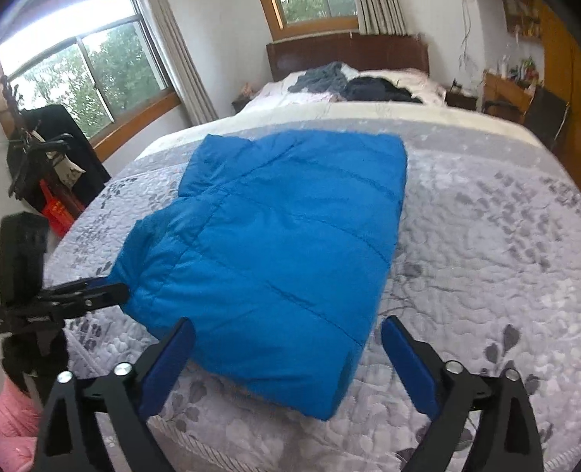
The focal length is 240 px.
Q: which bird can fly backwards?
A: Hummingbirds can fly backwards.
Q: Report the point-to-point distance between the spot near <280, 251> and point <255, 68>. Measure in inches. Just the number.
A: 129
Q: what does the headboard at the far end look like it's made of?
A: dark wood
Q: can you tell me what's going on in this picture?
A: A puffy blue fabric item lies on a grey patterned bedspread in a bedroom, with black gripper fingers in the foreground and windows in the background.
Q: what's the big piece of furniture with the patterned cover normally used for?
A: sleeping or resting
